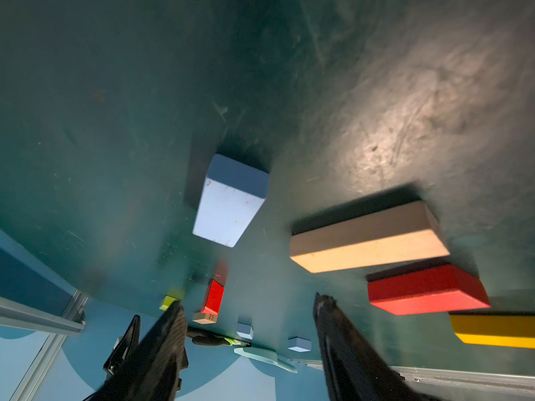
Q1. Gust hitting the tan block at (399, 234) on its centre-facing side: would it move left or right in the photo?
A1. right

Q2. Dragging the mouse pointer from the tan block at (399, 234) to the light blue block at (236, 184) in this image, which way would it move, left or right?
A2. left

